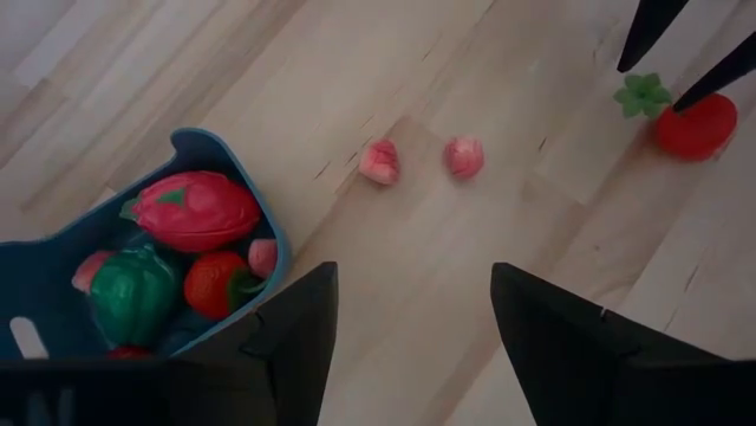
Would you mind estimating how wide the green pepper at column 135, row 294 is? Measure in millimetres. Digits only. 45
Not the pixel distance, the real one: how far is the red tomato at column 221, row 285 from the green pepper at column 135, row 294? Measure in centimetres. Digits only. 4.7
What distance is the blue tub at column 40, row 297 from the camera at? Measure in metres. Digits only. 0.224
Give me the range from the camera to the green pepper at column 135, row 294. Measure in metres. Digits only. 0.212
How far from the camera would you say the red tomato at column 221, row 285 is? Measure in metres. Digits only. 0.218
